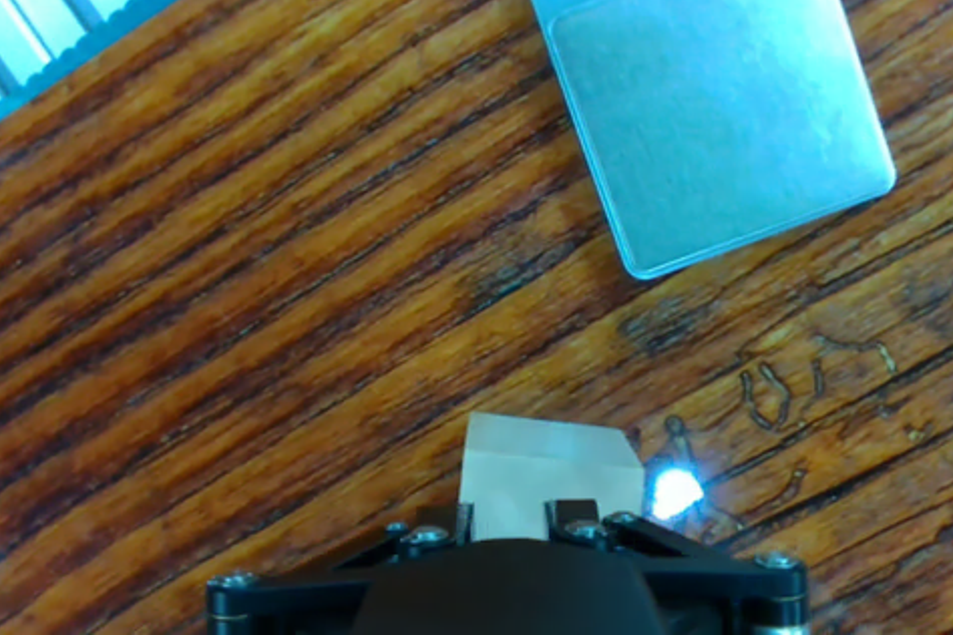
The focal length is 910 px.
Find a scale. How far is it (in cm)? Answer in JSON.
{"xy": [698, 39], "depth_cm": 33.0}
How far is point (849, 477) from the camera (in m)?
0.357
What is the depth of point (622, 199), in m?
0.334
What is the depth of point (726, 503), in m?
0.357
